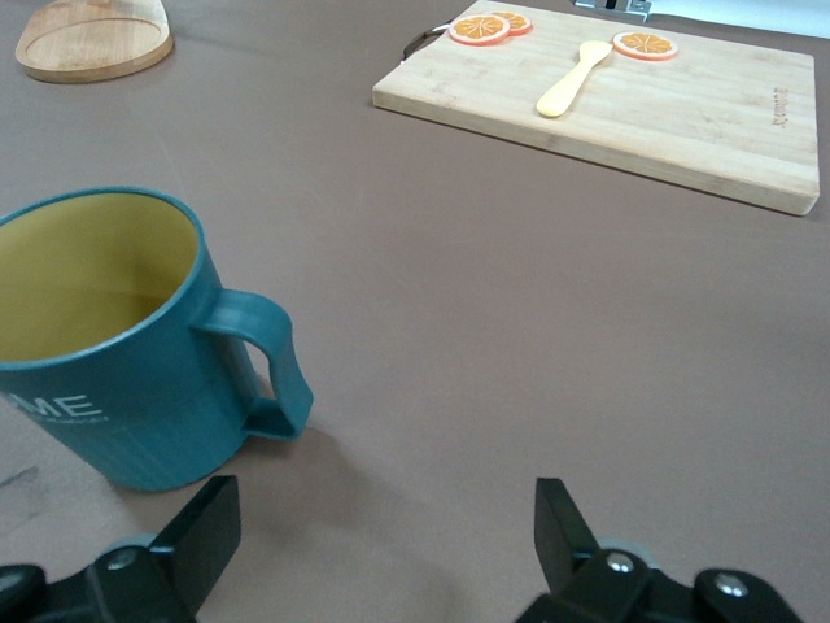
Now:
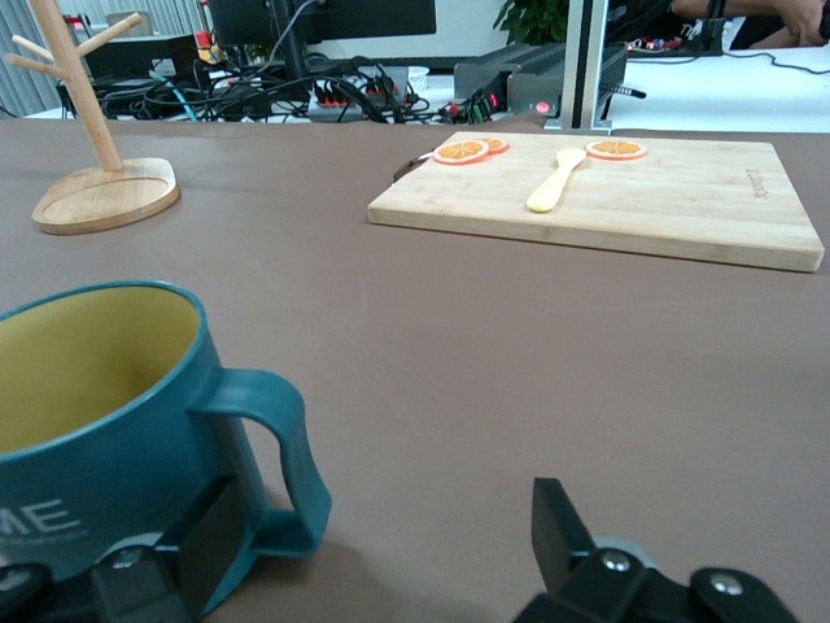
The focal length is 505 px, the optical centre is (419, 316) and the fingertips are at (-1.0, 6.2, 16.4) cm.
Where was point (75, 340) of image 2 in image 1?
[81, 239]
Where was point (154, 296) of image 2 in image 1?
[156, 206]
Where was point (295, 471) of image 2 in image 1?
[281, 381]
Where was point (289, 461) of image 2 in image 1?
[277, 374]
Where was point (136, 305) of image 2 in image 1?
[138, 212]
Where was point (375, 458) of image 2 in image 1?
[356, 358]
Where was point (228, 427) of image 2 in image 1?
[225, 339]
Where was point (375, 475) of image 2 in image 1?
[355, 374]
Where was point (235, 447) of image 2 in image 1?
[231, 352]
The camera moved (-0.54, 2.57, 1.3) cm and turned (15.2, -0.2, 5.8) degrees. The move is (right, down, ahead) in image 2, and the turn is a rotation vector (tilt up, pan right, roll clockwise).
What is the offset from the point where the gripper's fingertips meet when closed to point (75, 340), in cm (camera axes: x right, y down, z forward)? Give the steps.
In image 1: (81, 239)
Lens distortion: small
Corrected for the turn = (81, 239) rotated by (-15.2, 0.2, -5.8) degrees = (83, 408)
Shift in y = 408 - 340 = 68 px
Pixels from centre = 408 - 316 = 92 px
Depth = (focal length × move down - pixels from centre × move ahead) / shift = (505 × 2.57 - 92 × 1.3) / 68 = (1297.85 - 119.6) / 68 = 1178.25 / 68 = 17.3 cm
Right of the camera = (x - centre x) × depth / focal length = (75 - 419) × 17.3 / 505 = -11.8 cm
Down from the camera = (y - centre y) × depth / focal length = (340 - 316) × 17.3 / 505 = 0.8 cm
From the fingertips = (right, down, depth) - fingertips = (-11.8, 0.8, 17.3) - (-1.0, 6.2, 16.4) = (-10.8, -5.4, 0.9) cm
Would closing now pinch that exact spot? no
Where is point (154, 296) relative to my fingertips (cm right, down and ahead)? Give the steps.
In image 1: (156, 206)
Lens distortion: small
Corrected for the turn = (156, 206) rotated by (-15.2, 0.2, -5.8) degrees = (159, 368)
Shift in y = 368 - 296 = 72 px
Pixels from centre = 368 - 316 = 52 px
Depth = (focal length × move down - pixels from centre × move ahead) / shift = (505 × 2.57 - 52 × 1.3) / 72 = (1297.85 - 67.6) / 72 = 1230.25 / 72 = 17.1 cm
Right of the camera = (x - centre x) × depth / focal length = (154 - 419) × 17.1 / 505 = -9.0 cm
Down from the camera = (y - centre y) × depth / focal length = (296 - 316) × 17.1 / 505 = -0.7 cm
From the fingertips = (right, down, depth) - fingertips = (-9.0, -0.7, 17.1) - (-1.0, 6.2, 16.4) = (-8.0, -6.9, 0.7) cm
Would closing now pinch that exact spot? no
